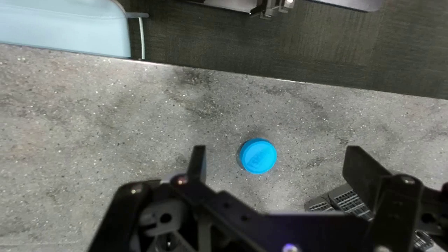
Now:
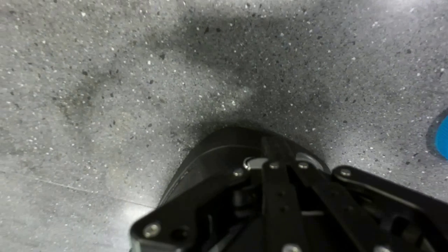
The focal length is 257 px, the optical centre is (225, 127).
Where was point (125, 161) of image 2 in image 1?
[90, 217]
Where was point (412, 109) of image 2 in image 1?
[223, 153]
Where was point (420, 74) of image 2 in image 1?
[218, 138]
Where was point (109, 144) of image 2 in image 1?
[80, 209]
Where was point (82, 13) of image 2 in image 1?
[58, 151]
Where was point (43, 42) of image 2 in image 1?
[39, 167]
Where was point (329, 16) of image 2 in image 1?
[169, 127]
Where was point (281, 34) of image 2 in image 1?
[152, 138]
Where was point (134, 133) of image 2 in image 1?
[93, 200]
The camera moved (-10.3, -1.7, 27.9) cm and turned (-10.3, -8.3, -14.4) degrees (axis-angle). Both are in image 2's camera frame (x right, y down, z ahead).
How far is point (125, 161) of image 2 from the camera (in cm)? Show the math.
Match in image 1: (90, 217)
Lens distortion: small
With the camera's turn undone = (90, 217) rotated by (10.3, 8.3, 14.4) degrees = (127, 136)
Parallax in y = 136 - 161 = -25 px
Pixels from centre = 136 - 127 = 9 px
Depth = (focal length · move down - pixels from centre · move ahead) / parallax = (257 · (-1.7) - 9 · 27.9) / (-25) = (-436.9 - 251.1) / (-25) = -688 / (-25) = 27.5 cm
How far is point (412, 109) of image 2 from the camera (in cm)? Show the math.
Match in image 1: (223, 153)
Lens distortion: small
With the camera's turn undone = (223, 153) rotated by (10.3, 8.3, 14.4) degrees = (259, 110)
Parallax in x = 259 - 412 = -153 px
Pixels from centre = 259 - 225 = 34 px
Depth = (focal length · move right - pixels from centre · move ahead) / parallax = (257 · (-10.3) - 34 · 27.9) / (-153) = (-2647.1 - 948.6) / (-153) = -3595.7 / (-153) = 23.5 cm
